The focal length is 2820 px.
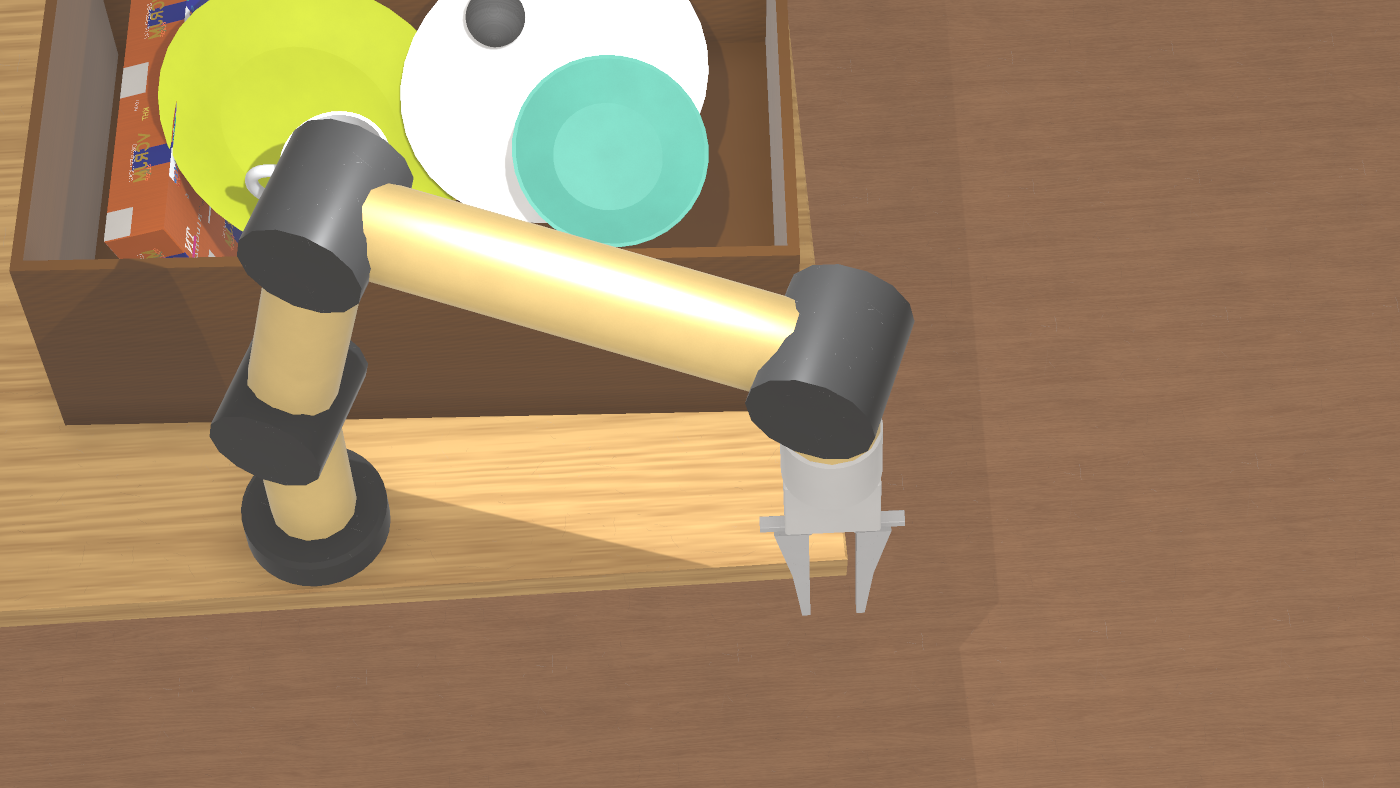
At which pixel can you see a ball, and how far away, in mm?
(495,21), 2308 mm

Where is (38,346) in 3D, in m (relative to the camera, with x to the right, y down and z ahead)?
(-0.522, -0.037, 2.228)

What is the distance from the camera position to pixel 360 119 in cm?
215.9

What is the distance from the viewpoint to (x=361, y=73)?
2.336 m

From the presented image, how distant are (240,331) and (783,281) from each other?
0.429 meters

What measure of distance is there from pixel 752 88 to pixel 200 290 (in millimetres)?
583

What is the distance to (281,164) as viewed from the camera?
1879mm

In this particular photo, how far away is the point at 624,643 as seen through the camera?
326.2cm

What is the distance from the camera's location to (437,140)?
2.317m

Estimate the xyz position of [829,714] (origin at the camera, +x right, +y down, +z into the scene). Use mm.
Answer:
(147, 364, 3212)

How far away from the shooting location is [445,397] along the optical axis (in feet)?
7.558

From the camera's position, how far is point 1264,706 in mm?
3215

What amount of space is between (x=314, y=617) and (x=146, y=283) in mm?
1175

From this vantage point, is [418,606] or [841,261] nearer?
[418,606]

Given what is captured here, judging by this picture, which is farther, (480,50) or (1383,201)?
(1383,201)

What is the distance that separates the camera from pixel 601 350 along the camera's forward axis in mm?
2251

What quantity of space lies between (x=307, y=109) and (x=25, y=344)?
0.319m

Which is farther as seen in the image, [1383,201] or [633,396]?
[1383,201]
